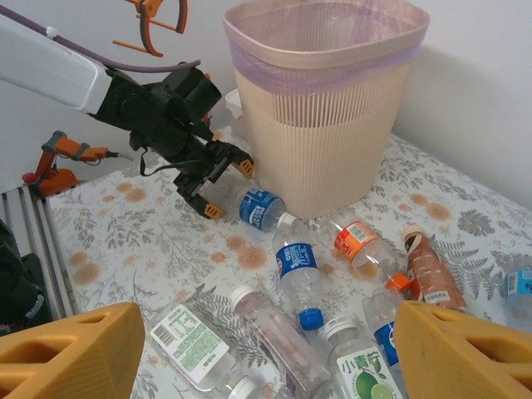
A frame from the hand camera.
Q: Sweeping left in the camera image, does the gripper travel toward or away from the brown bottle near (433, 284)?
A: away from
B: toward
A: A: away from
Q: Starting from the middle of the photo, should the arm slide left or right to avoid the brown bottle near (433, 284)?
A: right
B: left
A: B: left
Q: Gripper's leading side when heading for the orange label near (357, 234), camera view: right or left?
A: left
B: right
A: B: right
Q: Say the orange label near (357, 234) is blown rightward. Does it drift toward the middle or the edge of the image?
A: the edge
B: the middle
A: A: the edge
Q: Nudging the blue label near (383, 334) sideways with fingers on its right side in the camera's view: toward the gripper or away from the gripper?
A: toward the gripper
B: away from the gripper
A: A: toward the gripper
